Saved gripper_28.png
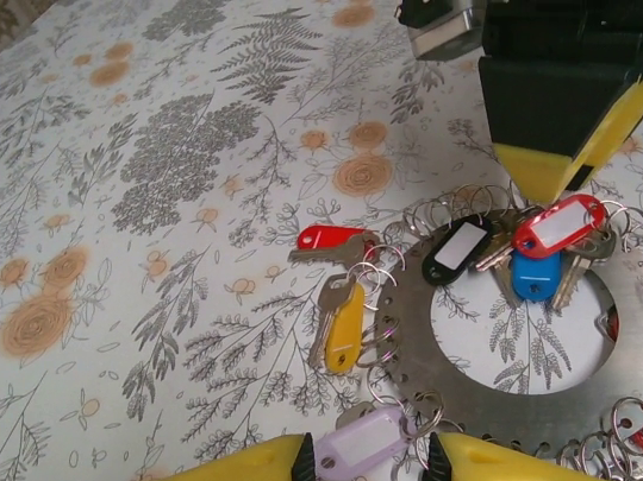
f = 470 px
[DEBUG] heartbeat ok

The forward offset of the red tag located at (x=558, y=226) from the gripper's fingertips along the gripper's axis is 16 centimetres.
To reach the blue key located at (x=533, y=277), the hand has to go right.
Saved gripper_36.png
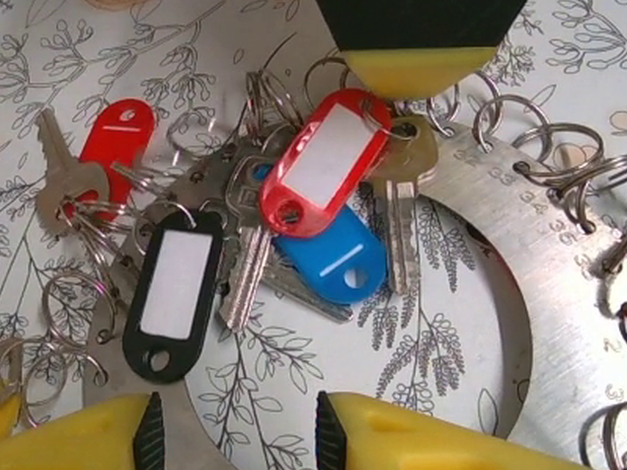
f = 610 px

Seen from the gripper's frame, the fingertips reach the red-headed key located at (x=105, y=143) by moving 4 centimetres to the left, 0 centimetres up and 12 centimetres forward.
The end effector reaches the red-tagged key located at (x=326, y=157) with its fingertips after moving 3 centimetres to the right, 1 centimetre up and 9 centimetres forward.
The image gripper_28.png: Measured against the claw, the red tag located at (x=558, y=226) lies right.
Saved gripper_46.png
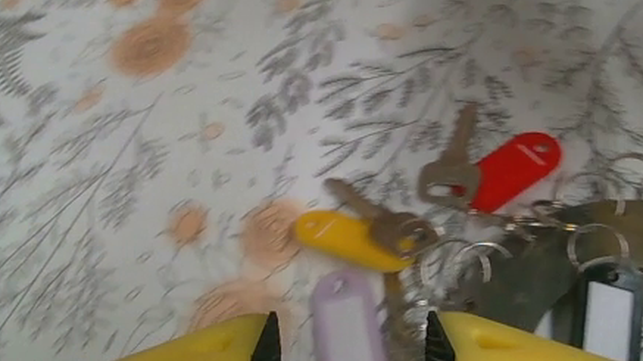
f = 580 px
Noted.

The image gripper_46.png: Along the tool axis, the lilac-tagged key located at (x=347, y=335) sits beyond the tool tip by 8 centimetres.
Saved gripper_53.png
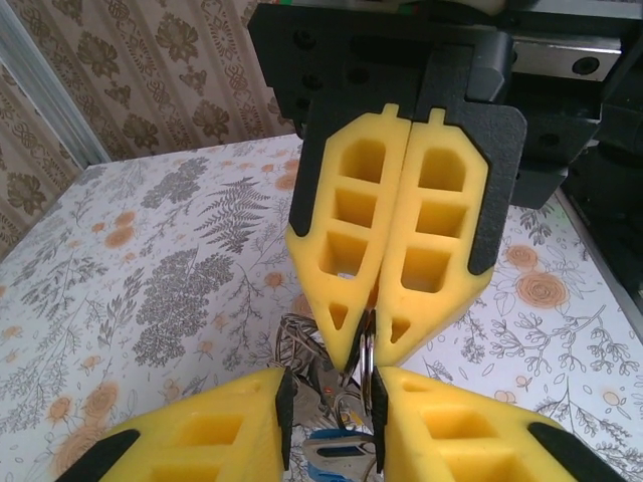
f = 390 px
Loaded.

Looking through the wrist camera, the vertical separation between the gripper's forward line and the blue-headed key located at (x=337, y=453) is 4 centimetres down.
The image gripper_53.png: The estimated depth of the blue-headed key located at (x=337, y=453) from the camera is 12 centimetres.
